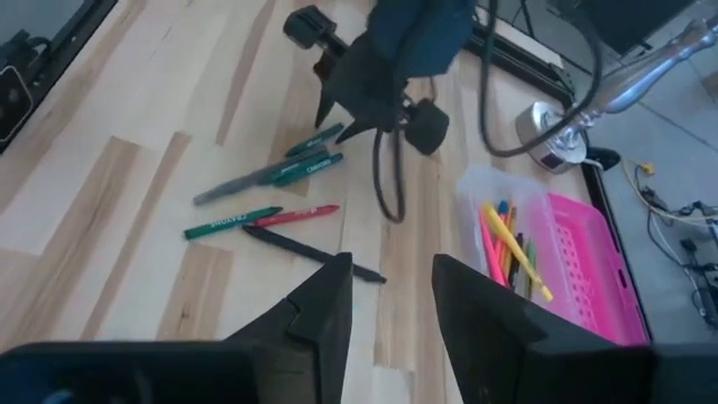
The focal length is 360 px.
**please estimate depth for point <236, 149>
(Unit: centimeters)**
35.6

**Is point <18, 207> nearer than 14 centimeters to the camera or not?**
No

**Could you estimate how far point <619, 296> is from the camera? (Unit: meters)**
0.499

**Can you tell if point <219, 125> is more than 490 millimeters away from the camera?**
No

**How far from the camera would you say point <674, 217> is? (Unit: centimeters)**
274.7

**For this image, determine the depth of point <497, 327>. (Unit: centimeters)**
6.6

